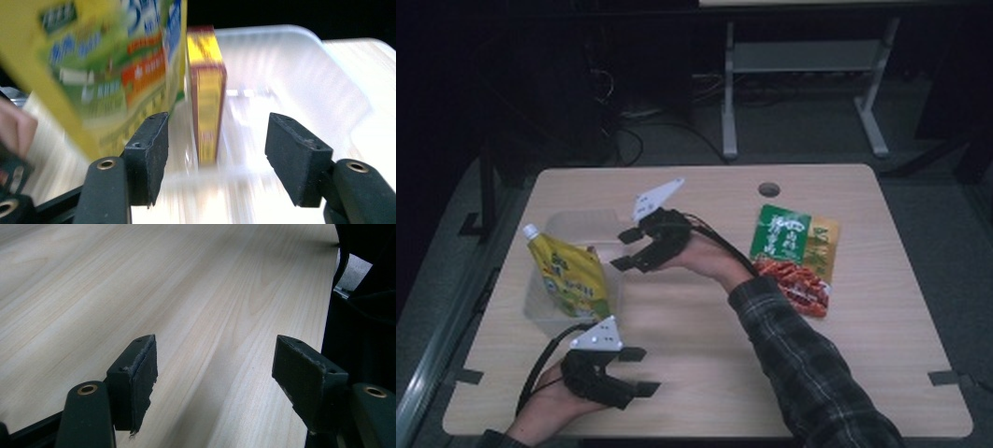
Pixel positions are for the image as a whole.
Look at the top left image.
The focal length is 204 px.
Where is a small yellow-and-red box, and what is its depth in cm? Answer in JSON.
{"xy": [208, 89], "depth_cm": 13.9}
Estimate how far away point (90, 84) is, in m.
0.108
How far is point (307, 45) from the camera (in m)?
0.223
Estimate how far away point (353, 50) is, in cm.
36.2
